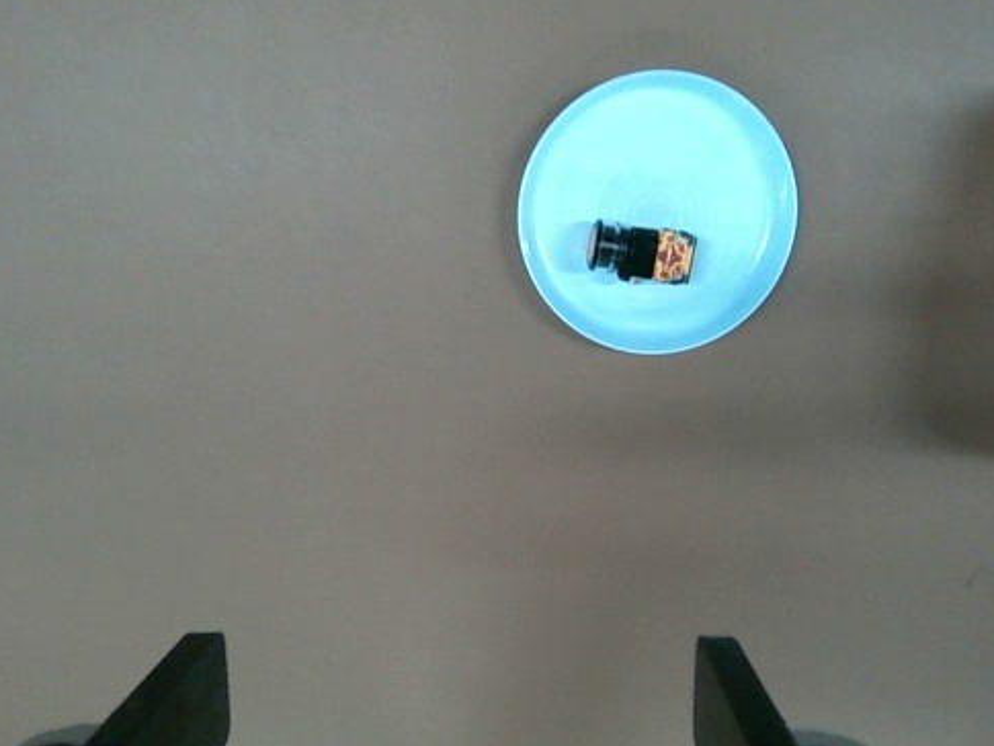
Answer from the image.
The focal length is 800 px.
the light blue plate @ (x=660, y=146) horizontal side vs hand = right
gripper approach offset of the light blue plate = 387mm
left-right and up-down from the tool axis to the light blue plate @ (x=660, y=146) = right by 111mm and up by 186mm
